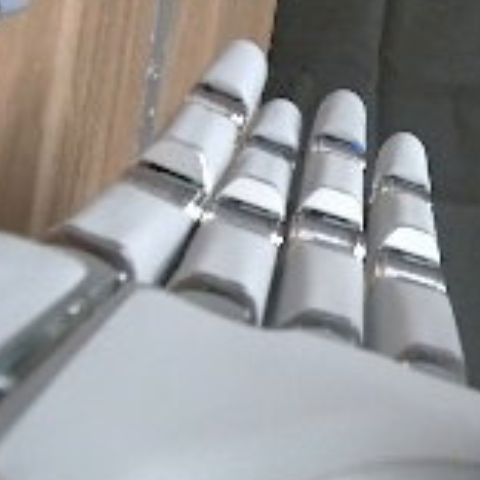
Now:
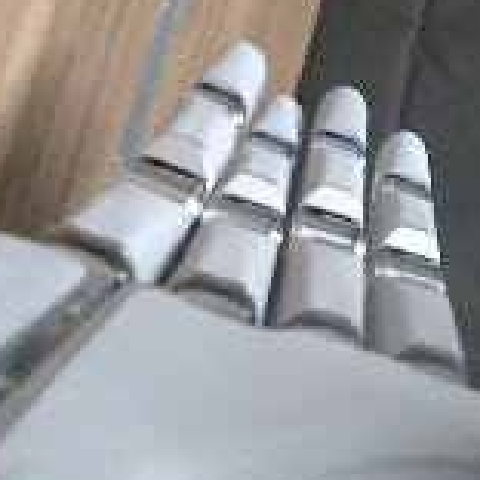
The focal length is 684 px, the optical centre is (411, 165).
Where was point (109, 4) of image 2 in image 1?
out of view
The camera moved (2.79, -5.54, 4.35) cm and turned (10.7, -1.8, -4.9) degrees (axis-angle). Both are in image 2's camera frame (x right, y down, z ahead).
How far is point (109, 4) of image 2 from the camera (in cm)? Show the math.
Same point in image 1: out of view, so can't triangulate
Depth: about 22.2 cm
